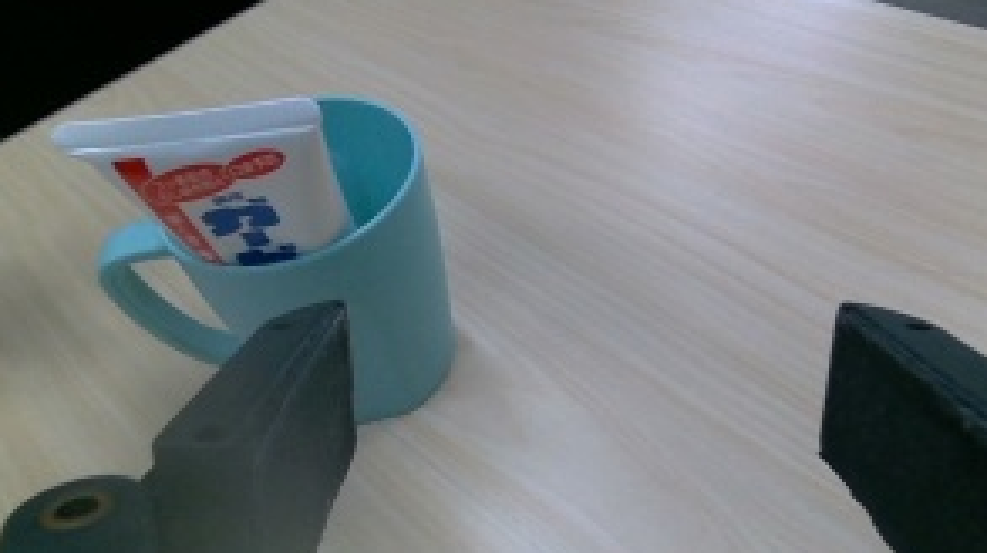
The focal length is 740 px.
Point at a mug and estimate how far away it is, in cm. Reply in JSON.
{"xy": [378, 271], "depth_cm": 23.5}
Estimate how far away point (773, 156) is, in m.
0.36
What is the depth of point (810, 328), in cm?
29.6
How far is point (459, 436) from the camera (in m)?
0.28
